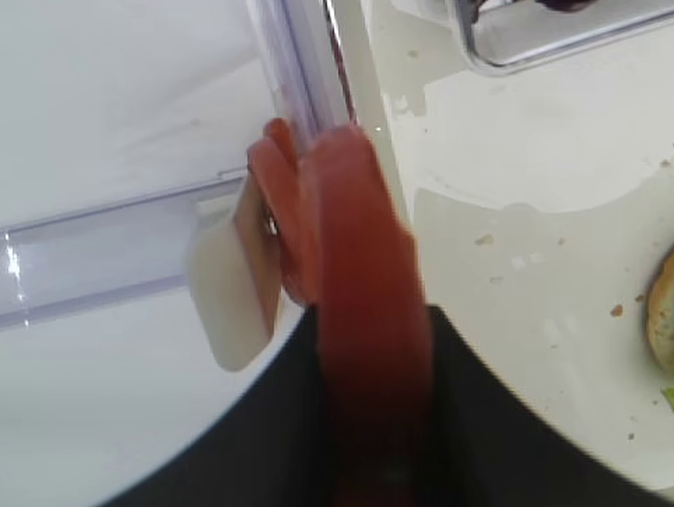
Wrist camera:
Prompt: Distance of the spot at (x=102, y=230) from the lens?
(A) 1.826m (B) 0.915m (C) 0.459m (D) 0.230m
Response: D

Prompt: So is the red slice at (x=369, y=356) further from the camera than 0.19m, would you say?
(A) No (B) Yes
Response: A

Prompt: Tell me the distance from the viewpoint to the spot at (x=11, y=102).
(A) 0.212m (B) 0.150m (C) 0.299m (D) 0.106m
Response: A

